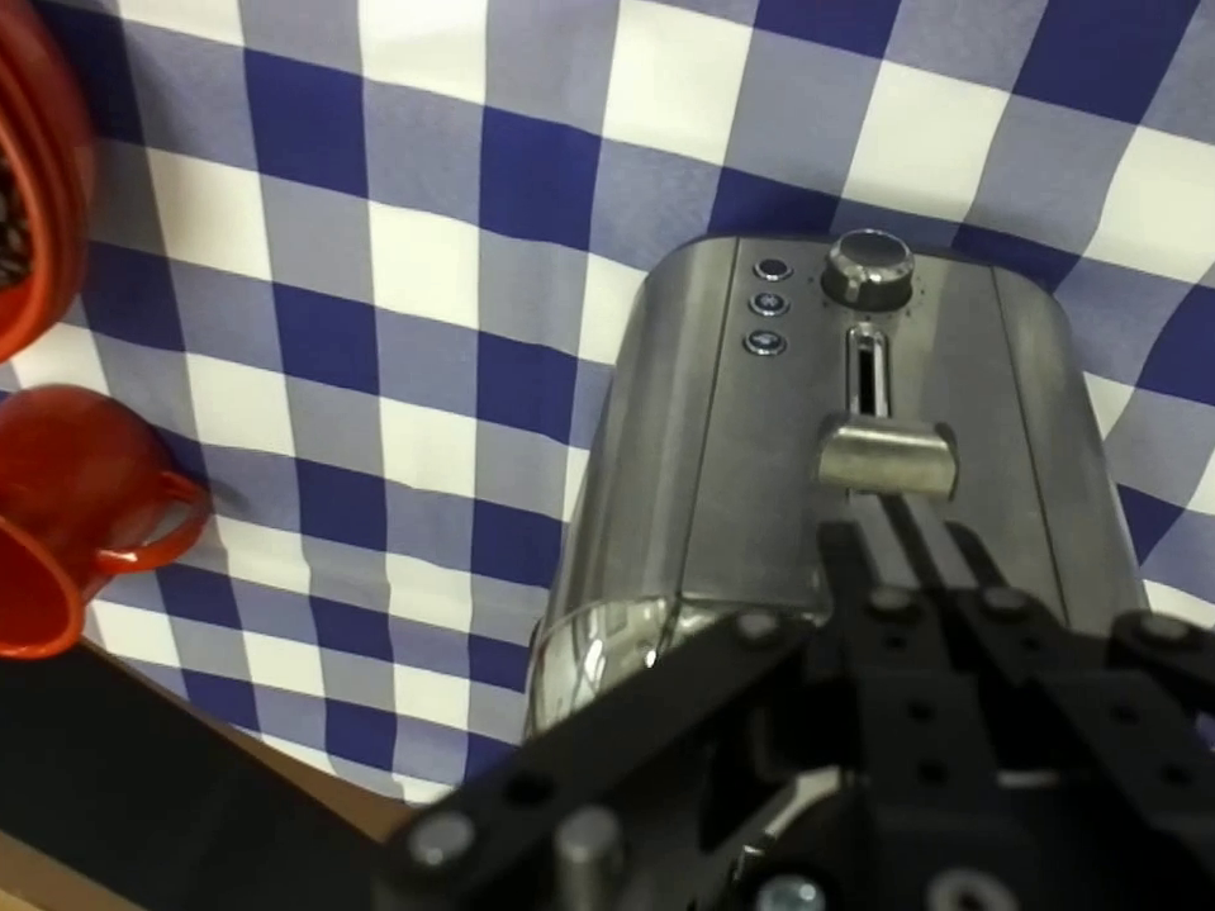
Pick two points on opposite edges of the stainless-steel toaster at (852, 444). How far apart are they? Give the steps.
True size ≈ 14.1 cm
Edge pixels: (582, 492), (1089, 403)
Apparent size = √((1089 - 582)² + (492 - 403)²) = 515 px
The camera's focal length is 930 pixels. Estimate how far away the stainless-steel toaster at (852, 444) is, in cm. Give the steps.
Depth = focal length × true size / apparent size = 930 × 14.1 / 515 = 25.5 cm
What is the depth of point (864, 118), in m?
0.29
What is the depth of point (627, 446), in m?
0.24
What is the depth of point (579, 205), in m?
0.33
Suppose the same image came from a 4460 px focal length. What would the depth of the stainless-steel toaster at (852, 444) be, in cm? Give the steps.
Depth = focal length × true size / apparent size = 4460 × 14.1 / 515 = 122.1 cm
